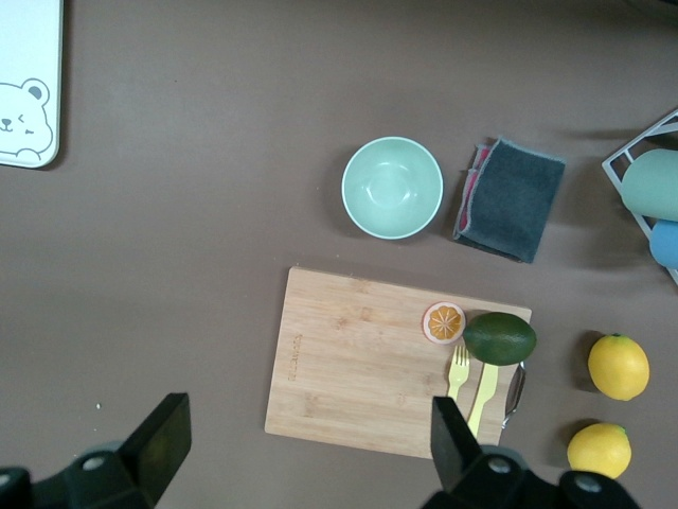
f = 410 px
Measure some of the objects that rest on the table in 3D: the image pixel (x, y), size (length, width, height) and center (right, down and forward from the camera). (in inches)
1. yellow lemon: [618, 366], [3.2, 2.3, 2.3], [14.3, 5.7, 21.2] in
2. dark gray folded cloth: [510, 189], [5.5, 4.5, 1.6], [8.5, -2.8, 20.5] in
3. mint green bowl: [392, 188], [4.6, 4.6, 1.8], [2.5, -3.2, 20.4] in

